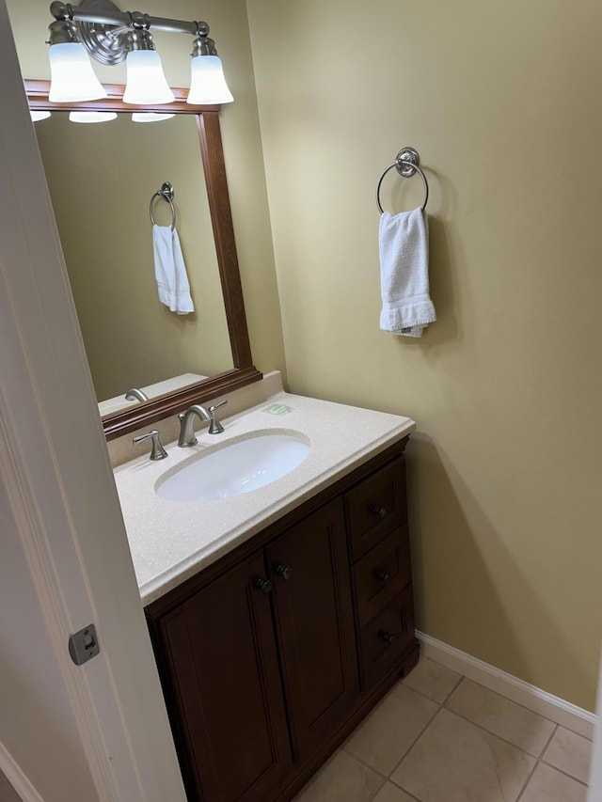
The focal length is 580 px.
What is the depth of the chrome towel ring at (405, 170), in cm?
155.6
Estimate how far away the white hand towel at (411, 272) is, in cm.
160.4
